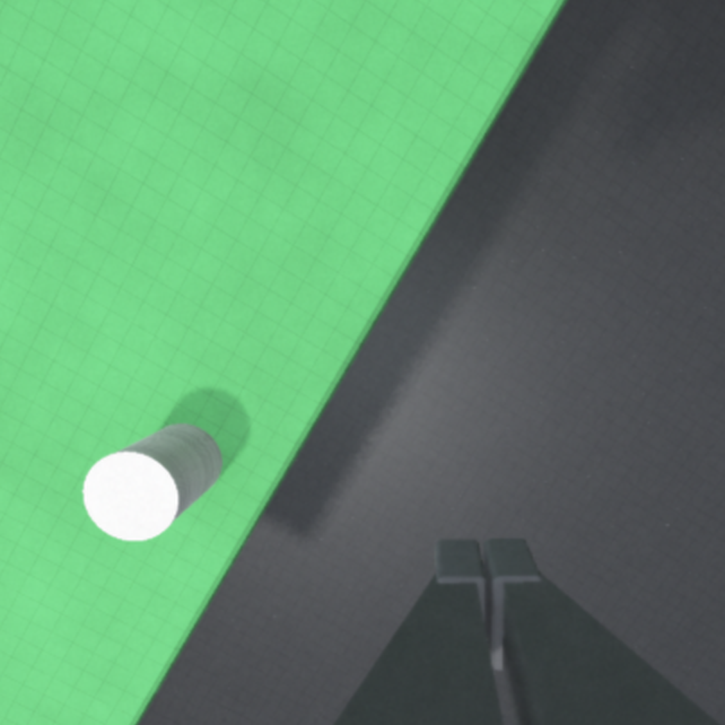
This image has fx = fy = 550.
### How do I reposition the tool tip sideways and up or down so it's aimed at the cylinder near [151, 481]?
left: 0.098 meters, then up: 0.003 meters

### How do I reposition the tool tip sideways and up or down so it's aimed at the point at [151, 45]?
left: 0.105 meters, then up: 0.145 meters

### How do I reposition the tool tip sideways and up or down so it's aimed at the point at [329, 56]?
left: 0.045 meters, then up: 0.142 meters

### Up or down, and how much, to bring the fingers in line with the point at [478, 65] in the wrist camera picture?
up: 0.140 meters

### If the hand keeps moving straight where it points, how far until the fingertips are level with the cylinder near [151, 481]?
0.059 meters

